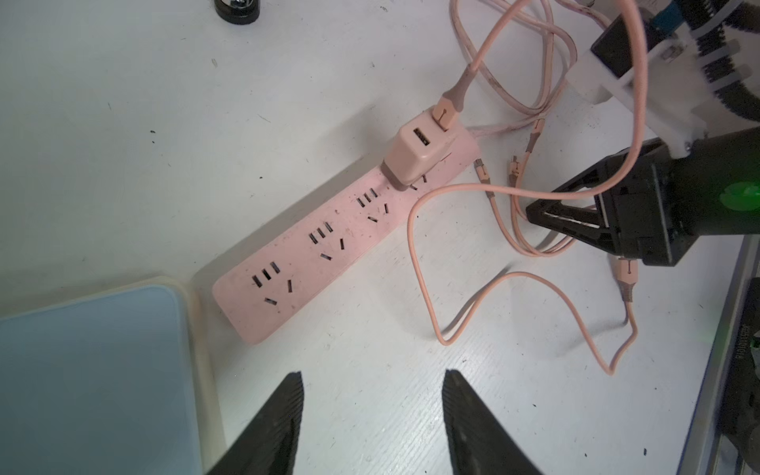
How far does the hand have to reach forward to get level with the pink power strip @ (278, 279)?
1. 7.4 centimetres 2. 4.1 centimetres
1.
